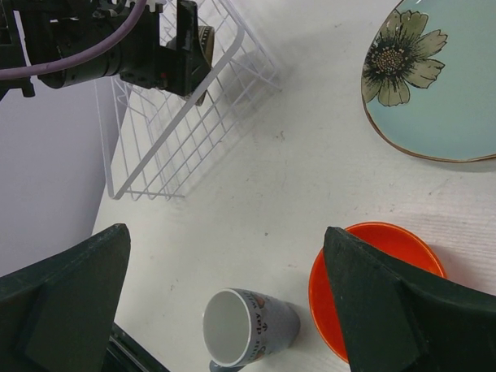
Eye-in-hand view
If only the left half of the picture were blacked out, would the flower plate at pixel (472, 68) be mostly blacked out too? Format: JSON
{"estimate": "no"}

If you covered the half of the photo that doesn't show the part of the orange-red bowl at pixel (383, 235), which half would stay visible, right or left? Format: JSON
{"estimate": "right"}

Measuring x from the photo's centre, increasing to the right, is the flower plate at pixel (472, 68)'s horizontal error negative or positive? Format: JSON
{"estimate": "positive"}

